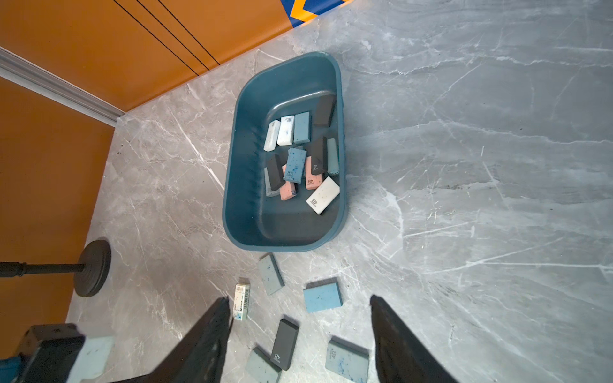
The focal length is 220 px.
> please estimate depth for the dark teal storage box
32.3 cm.
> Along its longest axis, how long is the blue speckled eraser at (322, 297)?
4.5 cm.
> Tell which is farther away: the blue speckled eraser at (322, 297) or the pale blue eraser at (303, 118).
The pale blue eraser.
